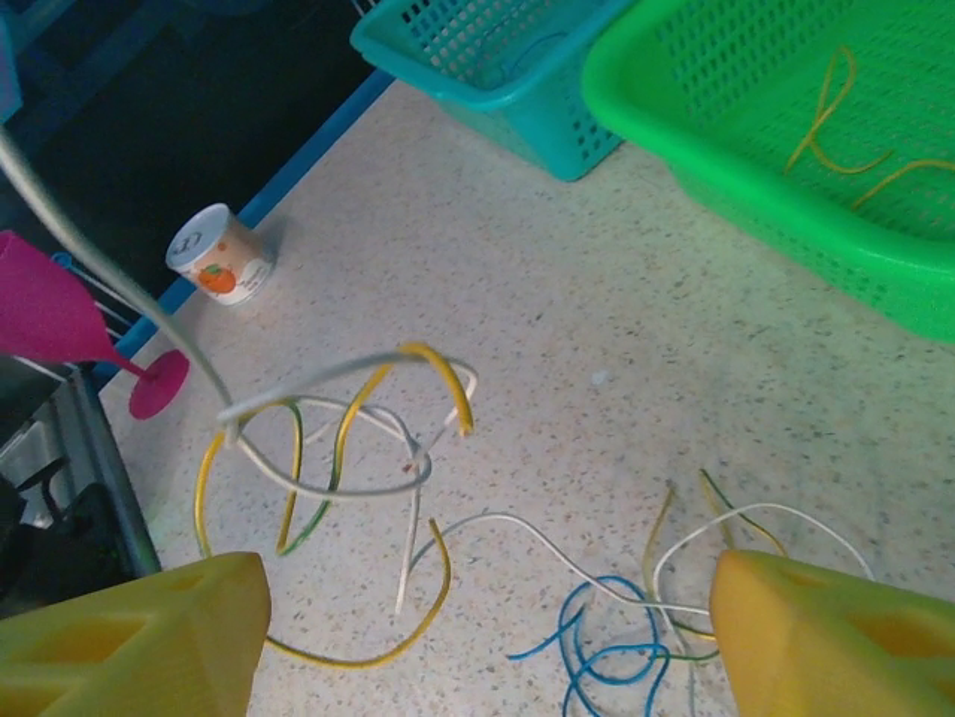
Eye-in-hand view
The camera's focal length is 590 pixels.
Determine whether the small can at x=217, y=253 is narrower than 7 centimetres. No.
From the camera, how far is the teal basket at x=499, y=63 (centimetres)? 53.3
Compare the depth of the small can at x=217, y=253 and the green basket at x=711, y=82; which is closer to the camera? green basket
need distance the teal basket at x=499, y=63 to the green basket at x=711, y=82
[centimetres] 24.7
